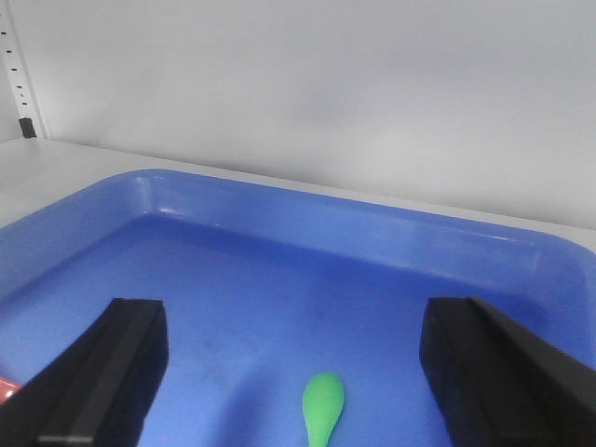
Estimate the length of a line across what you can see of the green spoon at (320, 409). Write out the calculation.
True size ≈ 1.6 cm
Endpoints: (303, 409), (341, 409)
Apparent size = 341 − 303 = 38 px
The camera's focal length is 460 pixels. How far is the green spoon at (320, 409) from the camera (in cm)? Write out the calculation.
Distance = focal length × true size / apparent size = 460 × 1.6 / 38 = 19.4 cm
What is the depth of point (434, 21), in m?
0.32
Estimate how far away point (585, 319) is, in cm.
20.4
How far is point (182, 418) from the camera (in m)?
0.19
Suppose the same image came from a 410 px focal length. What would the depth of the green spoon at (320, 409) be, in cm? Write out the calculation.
Distance = focal length × true size / apparent size = 410 × 1.6 / 38 = 17.3 cm
